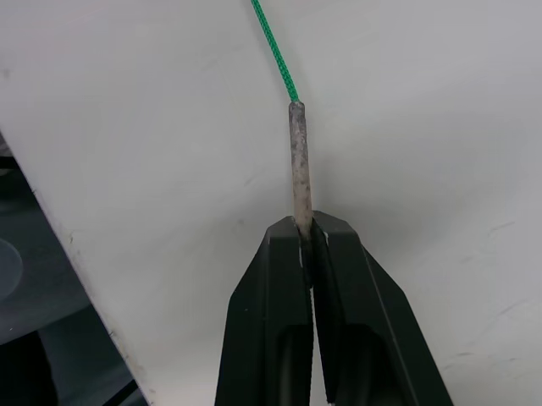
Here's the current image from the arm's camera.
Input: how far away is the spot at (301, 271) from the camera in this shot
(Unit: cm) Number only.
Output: 7
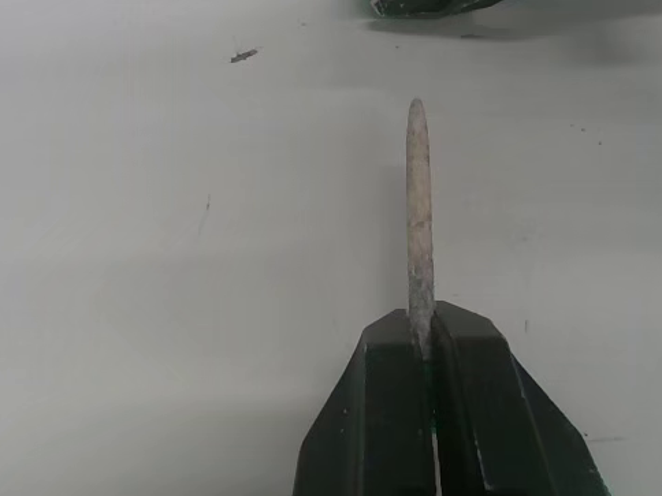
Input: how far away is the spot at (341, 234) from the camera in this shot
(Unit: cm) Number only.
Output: 12
